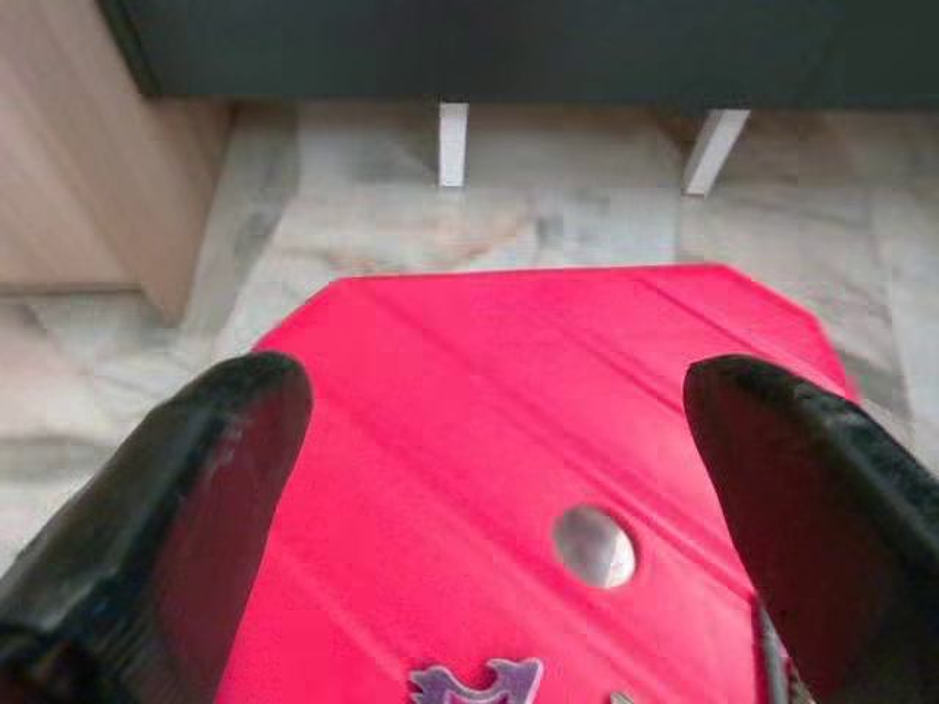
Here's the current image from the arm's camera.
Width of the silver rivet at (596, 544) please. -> 3.1 centimeters.
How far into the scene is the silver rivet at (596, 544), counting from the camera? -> 21.3 centimeters.
